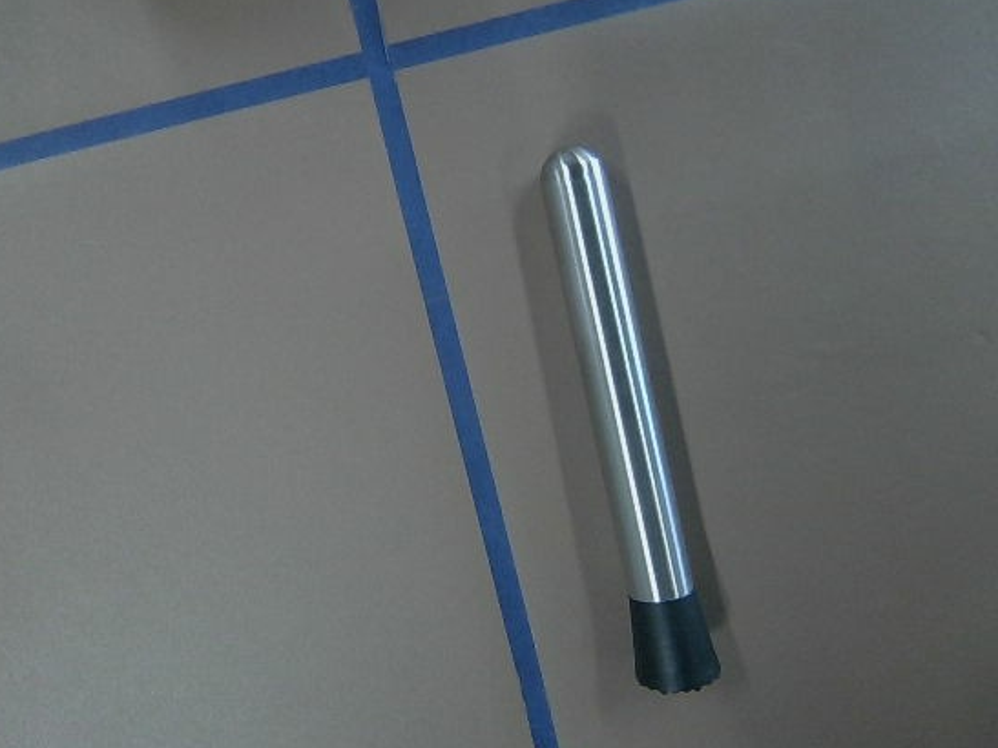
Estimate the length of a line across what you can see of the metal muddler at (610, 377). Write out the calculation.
Actual size ≈ 20.6 cm
Endpoints: (559, 152), (682, 690)
Size in the image = √((682 - 559)² + (690 - 152)²) = 552 px
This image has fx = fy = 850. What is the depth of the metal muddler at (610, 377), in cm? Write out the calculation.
Distance = focal length · actual size / size in the image = 850 · 20.6 / 552 = 31.7 cm
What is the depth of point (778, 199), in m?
0.328
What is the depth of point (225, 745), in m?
0.347
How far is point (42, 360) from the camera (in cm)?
33.1
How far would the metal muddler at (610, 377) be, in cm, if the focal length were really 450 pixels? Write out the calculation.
Distance = focal length · actual size / size in the image = 450 · 20.6 / 552 = 16.8 cm
